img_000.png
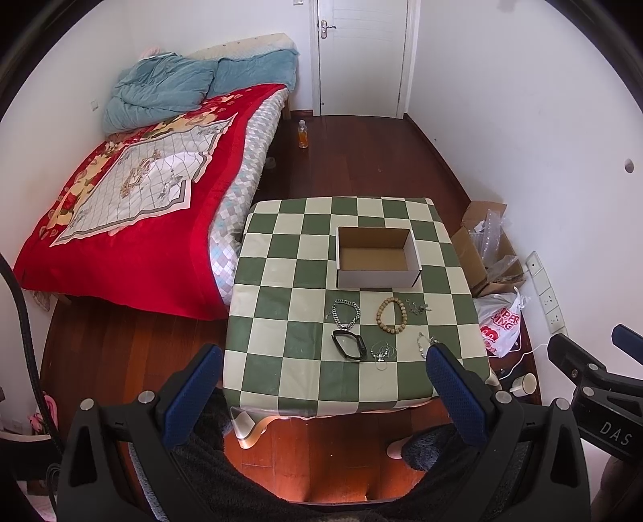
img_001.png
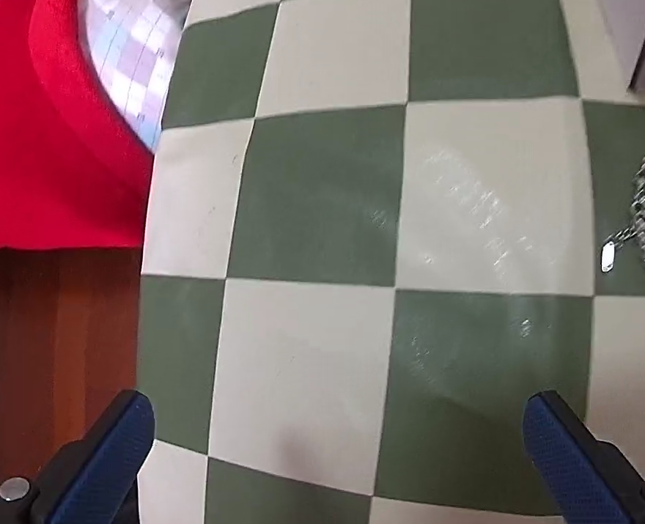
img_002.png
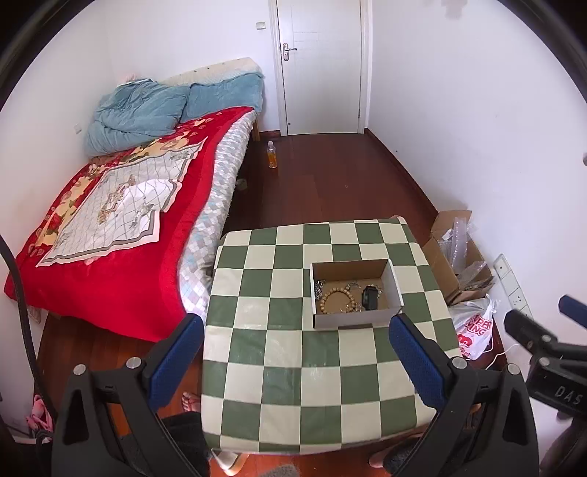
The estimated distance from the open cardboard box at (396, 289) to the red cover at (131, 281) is 25.4 inches.
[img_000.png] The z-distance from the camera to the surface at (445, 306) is 20.0 inches.
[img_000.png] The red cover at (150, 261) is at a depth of 22.6 inches.
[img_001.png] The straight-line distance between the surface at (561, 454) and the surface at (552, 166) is 4.2 inches.
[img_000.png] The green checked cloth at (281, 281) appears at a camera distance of 21.7 inches.
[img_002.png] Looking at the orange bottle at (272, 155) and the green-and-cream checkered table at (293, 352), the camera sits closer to the green-and-cream checkered table.
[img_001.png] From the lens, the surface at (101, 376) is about 30.4 inches away.
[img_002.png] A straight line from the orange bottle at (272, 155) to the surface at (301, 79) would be 36.6 inches long.
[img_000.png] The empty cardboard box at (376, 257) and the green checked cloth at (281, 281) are 9.1 inches apart.
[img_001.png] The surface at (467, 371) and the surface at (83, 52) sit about 12.6 inches from each other.
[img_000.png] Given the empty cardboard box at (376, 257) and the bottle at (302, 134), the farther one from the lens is the bottle.
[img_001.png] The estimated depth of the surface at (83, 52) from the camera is 10.6 inches.
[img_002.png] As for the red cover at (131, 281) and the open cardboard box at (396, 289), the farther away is the red cover.
